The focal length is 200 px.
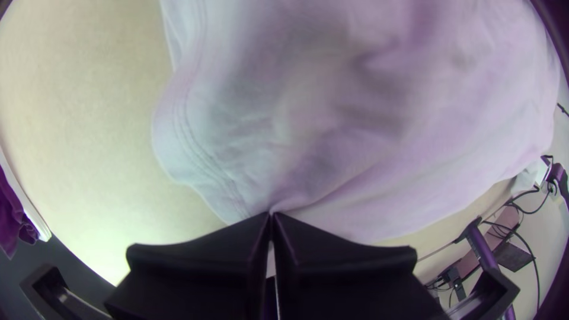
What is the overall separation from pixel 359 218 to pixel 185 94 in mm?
131

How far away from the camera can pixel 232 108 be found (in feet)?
0.257

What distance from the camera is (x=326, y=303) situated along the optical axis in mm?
34

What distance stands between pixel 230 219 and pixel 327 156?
65 mm

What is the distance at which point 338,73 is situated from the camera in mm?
73

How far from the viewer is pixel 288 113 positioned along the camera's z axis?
0.269 ft

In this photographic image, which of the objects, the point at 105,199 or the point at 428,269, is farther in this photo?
the point at 428,269

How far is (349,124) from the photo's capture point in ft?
0.276

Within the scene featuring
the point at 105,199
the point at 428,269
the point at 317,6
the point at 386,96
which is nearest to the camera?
the point at 317,6

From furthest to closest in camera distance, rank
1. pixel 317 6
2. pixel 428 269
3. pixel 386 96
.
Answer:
pixel 428 269 → pixel 386 96 → pixel 317 6

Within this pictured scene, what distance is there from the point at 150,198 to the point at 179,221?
0.080 feet

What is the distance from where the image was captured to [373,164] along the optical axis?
0.326 feet

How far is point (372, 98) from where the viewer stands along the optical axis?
0.078m

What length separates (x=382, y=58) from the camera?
68 mm

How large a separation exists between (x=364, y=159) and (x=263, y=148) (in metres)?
0.051

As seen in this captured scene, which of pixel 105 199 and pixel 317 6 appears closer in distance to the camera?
pixel 317 6

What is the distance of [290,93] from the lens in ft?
0.254

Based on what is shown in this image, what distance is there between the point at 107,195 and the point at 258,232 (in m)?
0.107

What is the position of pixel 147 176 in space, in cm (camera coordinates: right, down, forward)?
(-6.6, 0.7, 9.6)

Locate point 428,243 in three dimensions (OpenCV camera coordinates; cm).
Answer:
(20.0, 10.0, 18.5)

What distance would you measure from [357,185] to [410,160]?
0.038 meters

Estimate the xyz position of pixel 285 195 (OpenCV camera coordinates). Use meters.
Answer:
(0.008, 0.016, 0.104)

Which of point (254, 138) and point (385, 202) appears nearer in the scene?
point (254, 138)
